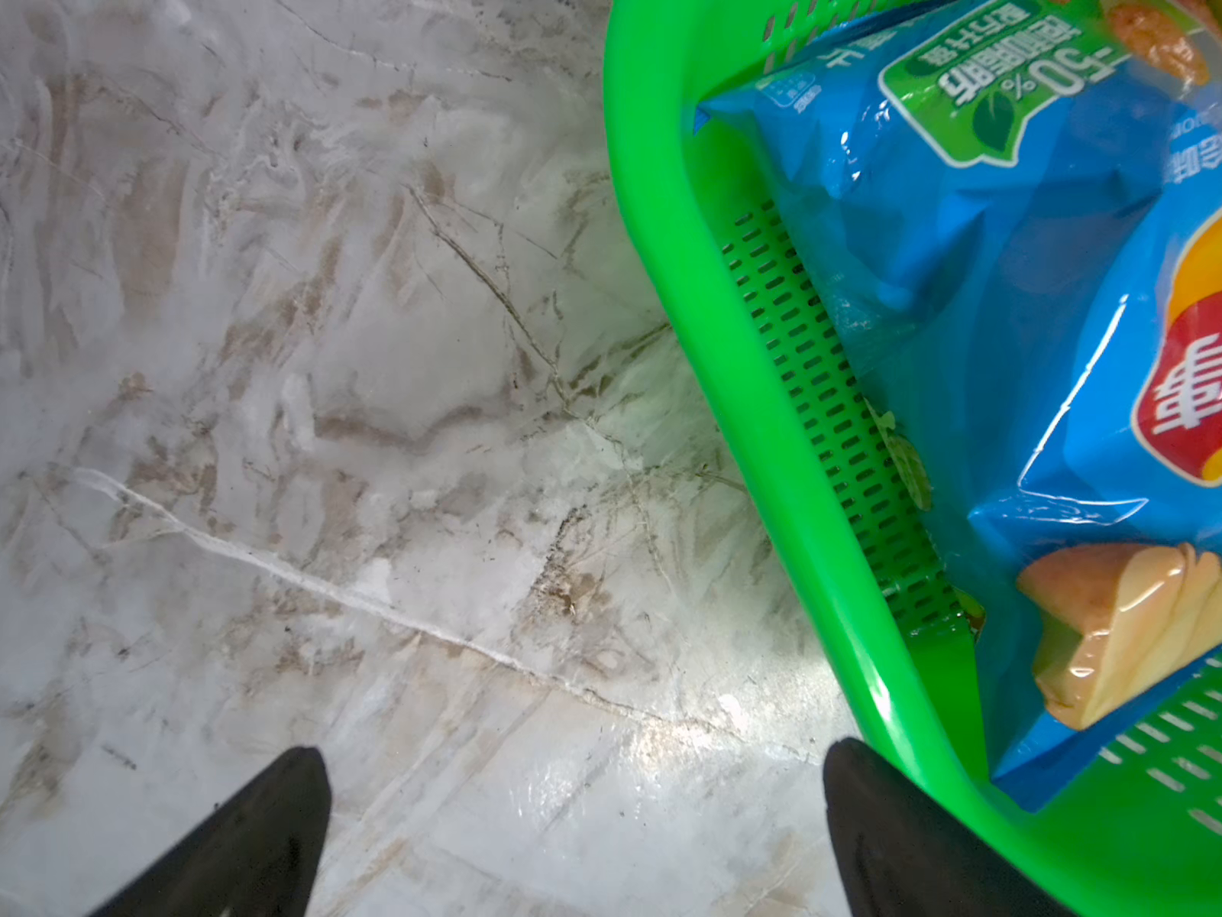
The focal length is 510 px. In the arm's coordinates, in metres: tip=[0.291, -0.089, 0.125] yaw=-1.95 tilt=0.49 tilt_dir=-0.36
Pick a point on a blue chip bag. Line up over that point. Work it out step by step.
Blue chip bag: at (1023, 166)
Going straight down, the gripper lands at: (579, 609)
Error right in the picture ≈ 0.108 m
Error up in the picture ≈ 0.118 m
Picture right, in the arm's axes = (cos(yaw), sin(yaw)) = (cos(-1.95), sin(-1.95)) = (-0.370, -0.929)
Picture up, in the arm's axes = (-sin(yaw), cos(yaw)) = (0.929, -0.370)
Move = error right × picture right + error up × picture up = 0.108 × (-0.370, -0.929) + 0.118 × (0.929, -0.370) = (0.070, -0.144) m
Target = tip + move = (0.291, -0.089) + (0.070, -0.144) = (0.361, -0.233) m
Length of the move = √(0.070² + (-0.144)²) = 0.160 m
Lined up already (within 0.02 m)? 0.160 ≥ 0.02, so no
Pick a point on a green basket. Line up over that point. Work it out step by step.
Green basket: at (1181, 826)
Going straight down, the gripper lands at: (579, 609)
Error right in the picture ≈ 0.155 m
Error up in the picture ≈ -0.035 m
Picture right, in the arm's axes = (cos(yaw), sin(yaw)) = (cos(-1.95), sin(-1.95)) = (-0.370, -0.929)
Picture up, in the arm's axes = (-sin(yaw), cos(yaw)) = (0.929, -0.370)
Move = error right × picture right + error up × picture up = 0.155 × (-0.370, -0.929) + (-0.035) × (0.929, -0.370) = (-0.090, -0.131) m
Target = tip + move = (0.291, -0.089) + (-0.090, -0.131) = (0.201, -0.220) m
Length of the move = √((-0.090)² + (-0.131)²) = 0.159 m
Lined up already (within 0.02 m)? 0.159 ≥ 0.02, so no
